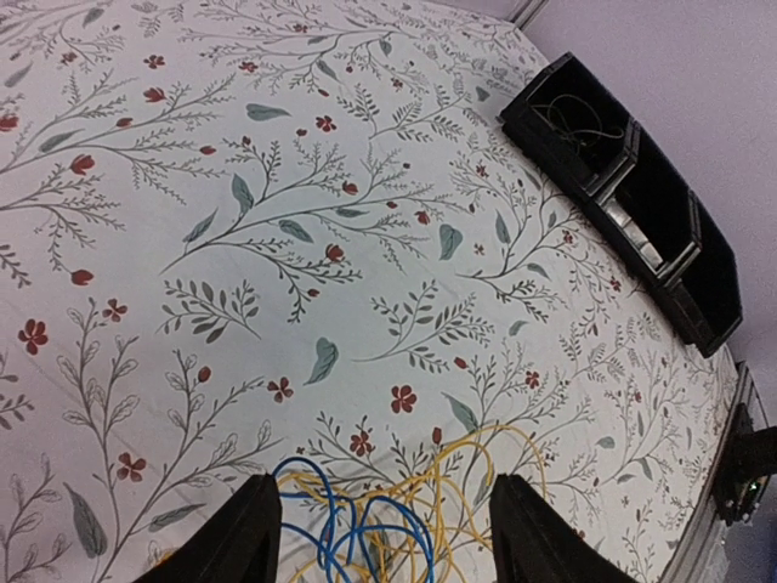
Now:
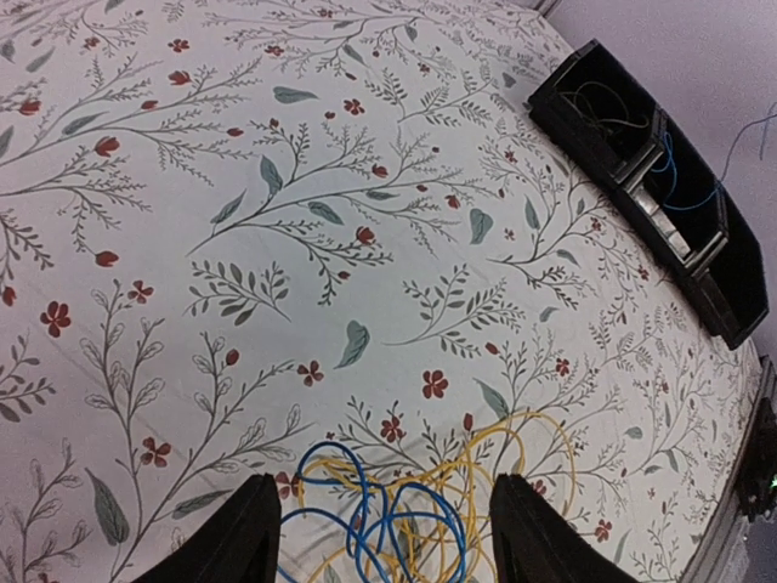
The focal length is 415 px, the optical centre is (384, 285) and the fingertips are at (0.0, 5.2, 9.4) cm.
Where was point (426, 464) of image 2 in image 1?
[395, 477]
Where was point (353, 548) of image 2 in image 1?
[324, 560]
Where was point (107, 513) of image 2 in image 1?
[86, 526]
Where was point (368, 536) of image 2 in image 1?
[337, 548]
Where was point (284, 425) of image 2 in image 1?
[255, 440]
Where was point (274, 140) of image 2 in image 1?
[246, 158]
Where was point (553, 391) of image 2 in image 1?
[522, 404]
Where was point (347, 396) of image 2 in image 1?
[317, 412]
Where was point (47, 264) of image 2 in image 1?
[25, 282]
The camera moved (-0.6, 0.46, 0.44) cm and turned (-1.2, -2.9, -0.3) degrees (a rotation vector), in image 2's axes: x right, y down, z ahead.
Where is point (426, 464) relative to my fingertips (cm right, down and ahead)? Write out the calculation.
Same point in image 1: (395, 477)
Lens distortion: too large to triangulate
Estimated depth: about 19.9 cm
Right of the camera: about 2.2 cm
Down from the camera: about 9.2 cm
From the fingertips = (right, down, depth) - fingertips = (2.2, 9.2, 19.9) - (0.0, 5.2, 9.4) = (2.2, 4.0, 10.5) cm
Would the fingertips close on that exact spot? no
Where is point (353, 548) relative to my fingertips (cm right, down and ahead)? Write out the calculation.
Same point in image 1: (324, 560)
Lens distortion: too large to triangulate
Estimated depth: about 16.8 cm
Right of the camera: about -1.4 cm
Down from the camera: about 12.3 cm
From the fingertips = (right, down, depth) - fingertips = (-1.4, 12.3, 16.8) - (0.0, 5.2, 9.4) = (-1.4, 7.1, 7.4) cm
Would the fingertips close on that exact spot? no
